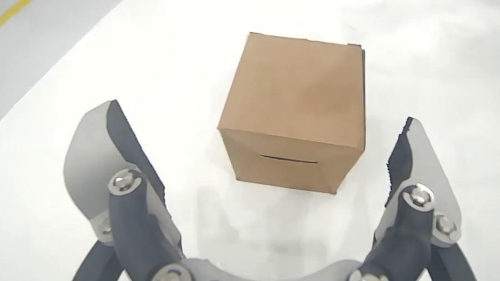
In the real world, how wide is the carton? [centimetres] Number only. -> 8.1
